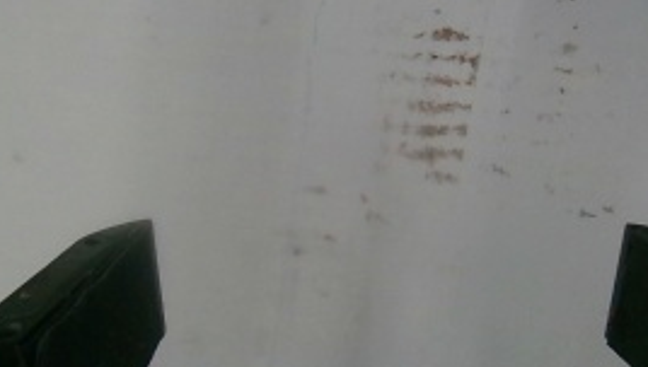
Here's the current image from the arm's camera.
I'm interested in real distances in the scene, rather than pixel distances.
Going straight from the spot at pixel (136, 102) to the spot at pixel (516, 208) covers 193 mm.
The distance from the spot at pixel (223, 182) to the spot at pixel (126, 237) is 178 mm.
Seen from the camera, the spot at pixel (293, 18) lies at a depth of 257 mm.
